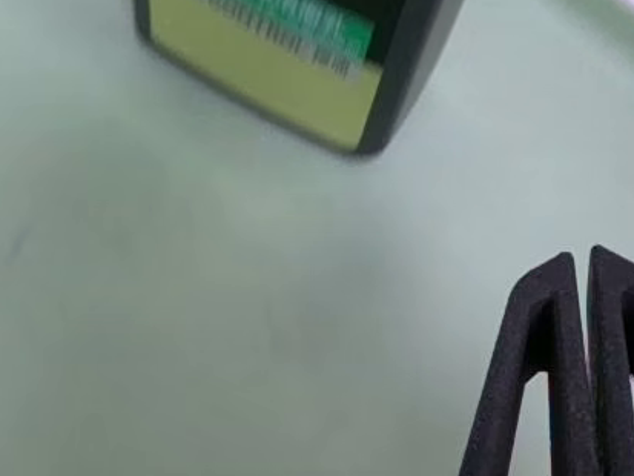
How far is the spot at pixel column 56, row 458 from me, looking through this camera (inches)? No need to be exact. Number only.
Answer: 8
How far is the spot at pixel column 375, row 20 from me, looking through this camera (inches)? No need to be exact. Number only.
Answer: 7
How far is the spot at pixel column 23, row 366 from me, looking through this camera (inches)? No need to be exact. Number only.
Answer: 8
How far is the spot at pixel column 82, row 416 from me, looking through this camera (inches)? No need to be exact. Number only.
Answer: 8
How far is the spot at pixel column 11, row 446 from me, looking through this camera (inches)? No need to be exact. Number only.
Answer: 8
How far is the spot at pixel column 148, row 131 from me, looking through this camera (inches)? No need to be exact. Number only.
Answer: 9
